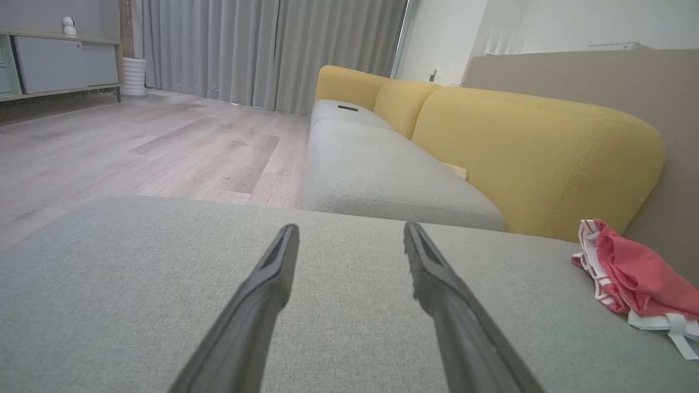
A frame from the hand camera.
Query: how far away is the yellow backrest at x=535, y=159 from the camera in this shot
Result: Its depth is about 0.757 m.
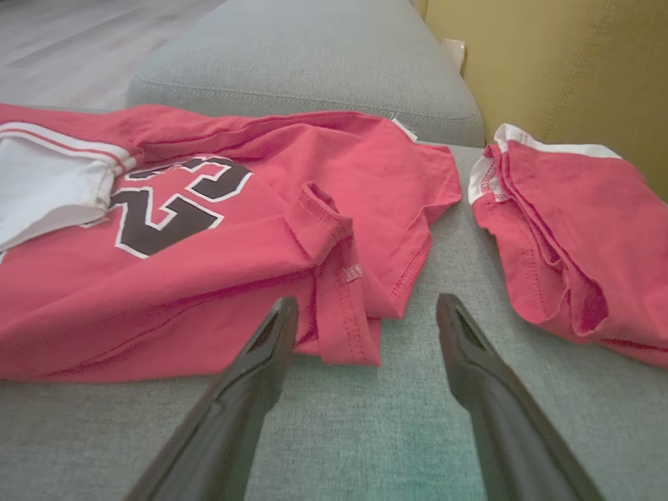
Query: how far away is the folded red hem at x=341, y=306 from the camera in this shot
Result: Its depth is about 0.142 m.
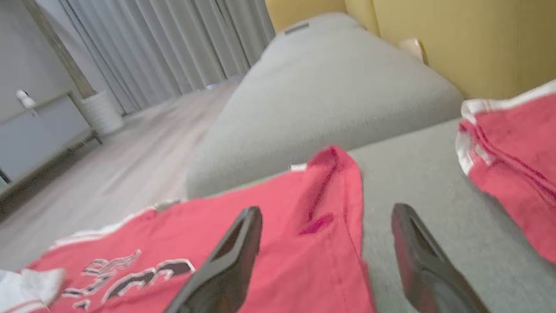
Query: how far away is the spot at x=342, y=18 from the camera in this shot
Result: Its depth is about 1.875 m.
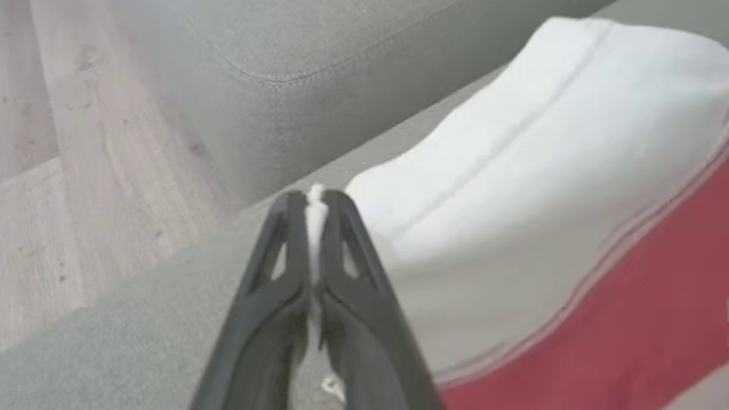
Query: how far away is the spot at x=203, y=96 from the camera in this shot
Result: Its depth is about 0.587 m.
